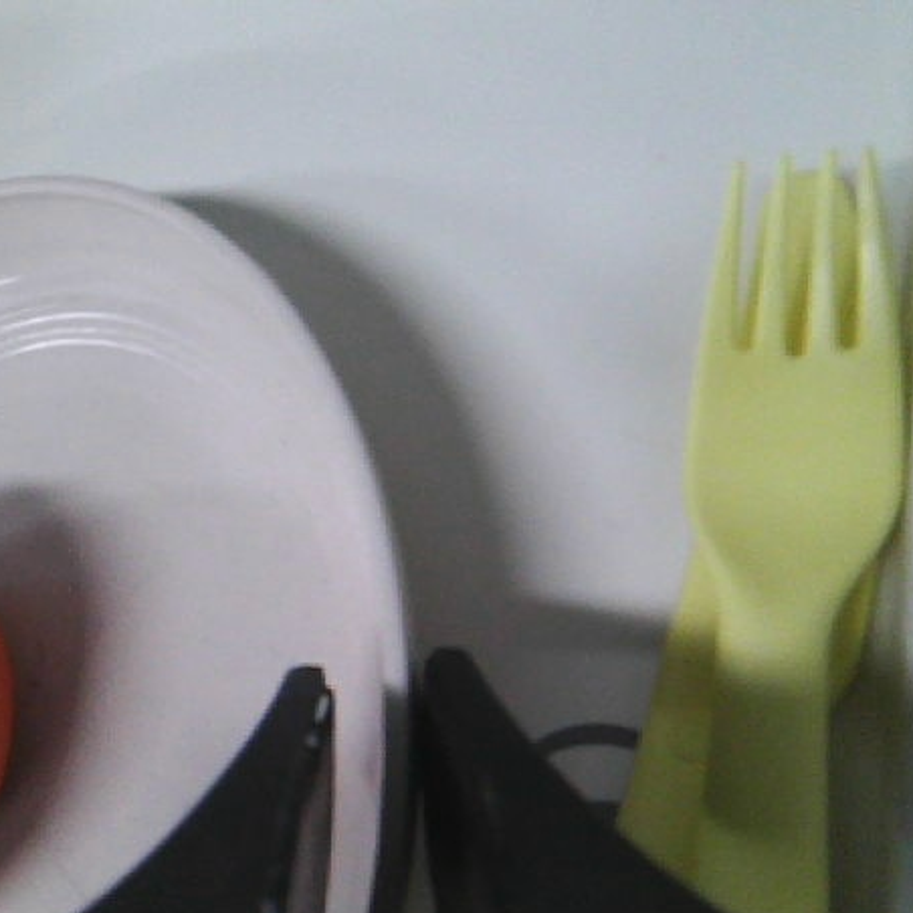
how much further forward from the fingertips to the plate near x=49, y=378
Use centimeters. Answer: ~7.6 cm.
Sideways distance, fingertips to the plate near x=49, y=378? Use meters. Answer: Left by 0.060 m.
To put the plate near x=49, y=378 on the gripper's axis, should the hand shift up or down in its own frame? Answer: Up.
